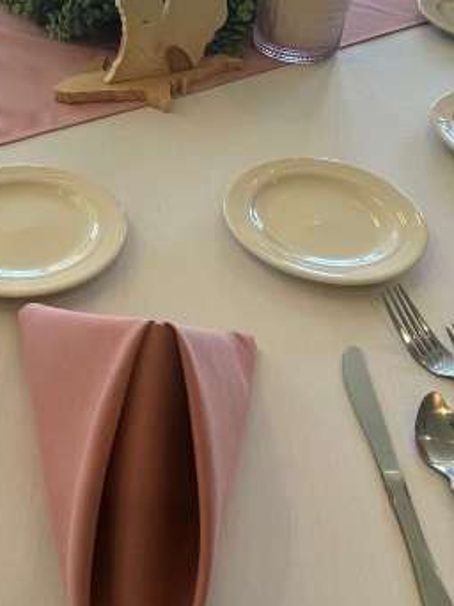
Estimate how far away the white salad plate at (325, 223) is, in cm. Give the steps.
Edges: (224, 197), (424, 253)
Actual span: about 17.8 cm
Apparent span = sqrt((424 - 224)^2 + (253 - 197)^2) = 208 px
Focal length: about 780 px
Distance = focal length * actual span / apparent span = 780 * 17.8 / 208 = 66.8 cm
